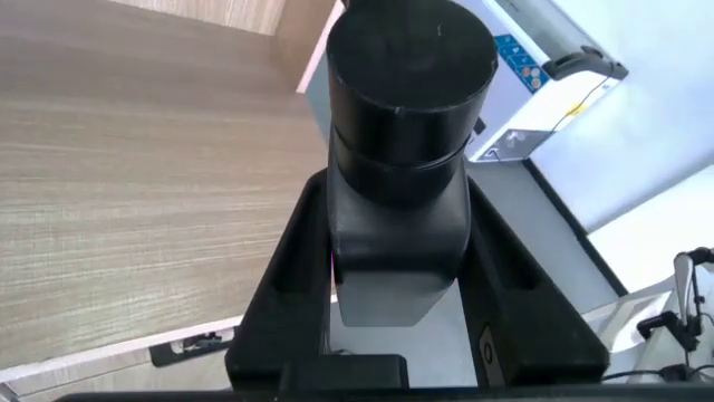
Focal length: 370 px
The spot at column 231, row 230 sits 16 inches from the camera.
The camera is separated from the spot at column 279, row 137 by 20 inches.
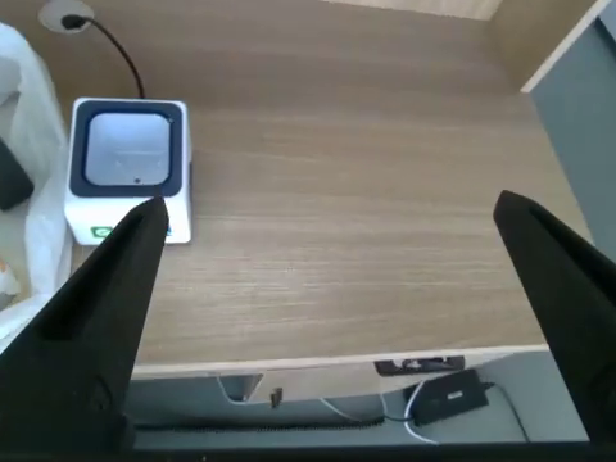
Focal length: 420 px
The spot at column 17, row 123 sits 14 inches from the camera.
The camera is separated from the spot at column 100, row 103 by 13 inches.
